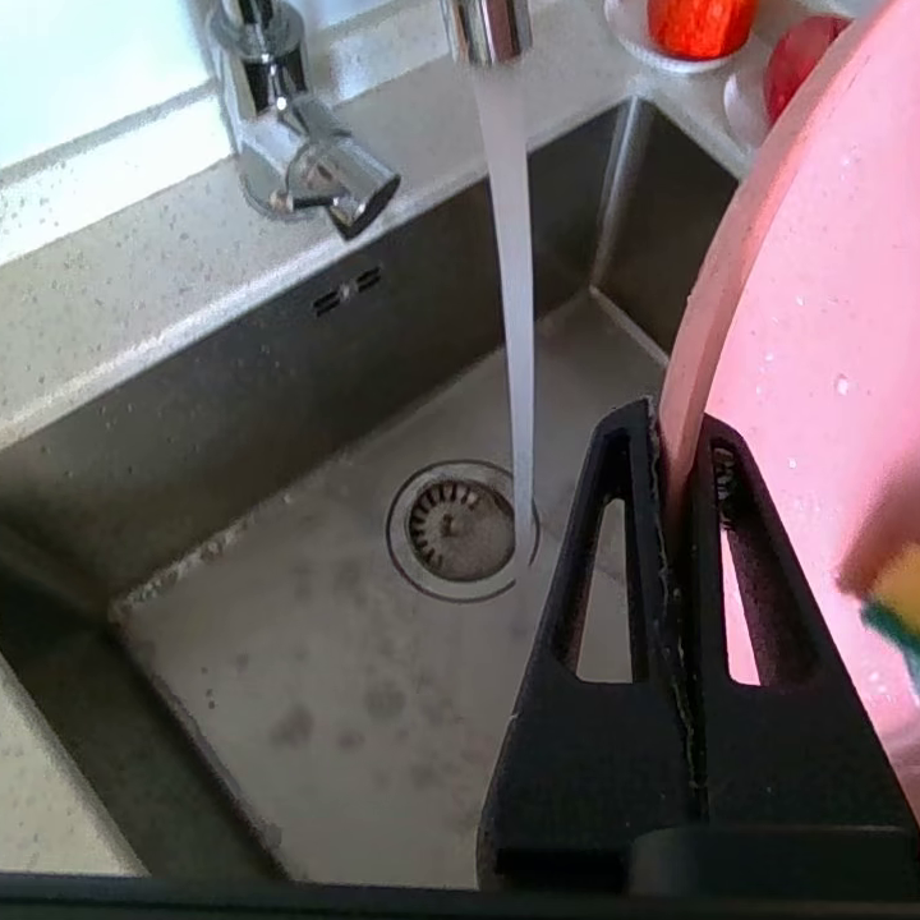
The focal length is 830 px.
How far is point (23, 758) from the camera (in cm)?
35.4
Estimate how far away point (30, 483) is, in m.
0.451
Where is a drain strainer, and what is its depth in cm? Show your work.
Location: (452, 506)
Opposite edges: (450, 461), (450, 599)
Apparent size = 599 − 461 = 138 px
Real size ≈ 11.3 cm
Distance from the camera = focal length × real size / apparent size = 830 × 11.3 / 138 = 68.0 cm
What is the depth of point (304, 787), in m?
0.564
